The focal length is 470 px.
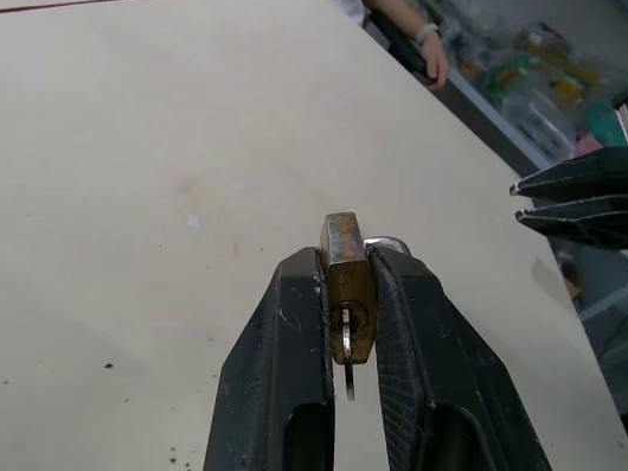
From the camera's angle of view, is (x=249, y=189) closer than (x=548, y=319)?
Yes

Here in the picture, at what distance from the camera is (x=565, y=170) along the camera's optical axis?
0.182 m

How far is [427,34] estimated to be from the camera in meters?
1.013

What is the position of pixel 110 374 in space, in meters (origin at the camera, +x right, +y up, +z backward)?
(-0.051, -0.035, -0.116)

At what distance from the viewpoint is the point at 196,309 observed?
14.5cm

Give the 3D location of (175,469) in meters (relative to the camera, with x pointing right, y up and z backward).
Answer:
(-0.033, -0.056, -0.111)

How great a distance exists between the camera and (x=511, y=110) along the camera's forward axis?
50.29 inches

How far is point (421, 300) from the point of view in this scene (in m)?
0.075

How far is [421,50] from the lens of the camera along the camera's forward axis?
101.0 cm

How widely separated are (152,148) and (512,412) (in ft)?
0.506

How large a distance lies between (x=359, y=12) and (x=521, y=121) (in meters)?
0.642

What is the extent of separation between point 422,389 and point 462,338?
0.013 meters

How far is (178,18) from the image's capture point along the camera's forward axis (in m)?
0.253

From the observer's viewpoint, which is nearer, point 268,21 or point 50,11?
point 50,11

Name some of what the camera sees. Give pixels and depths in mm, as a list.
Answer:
- brass padlock (350, 294): 93 mm
- key (347, 368): 94 mm

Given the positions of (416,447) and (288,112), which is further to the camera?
(288,112)

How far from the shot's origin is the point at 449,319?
0.073 metres
